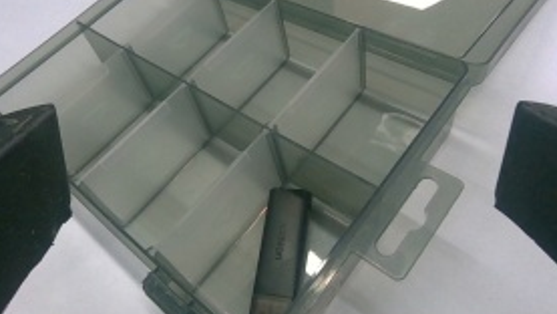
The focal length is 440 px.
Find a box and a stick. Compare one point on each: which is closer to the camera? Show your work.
Box: at (228, 137), depth: about 20.9 cm
Stick: at (280, 262), depth: about 16.8 cm
Depths: 16.8 < 20.9
Answer: stick
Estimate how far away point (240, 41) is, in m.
0.21
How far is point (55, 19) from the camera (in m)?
0.33
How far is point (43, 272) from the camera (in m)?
0.20
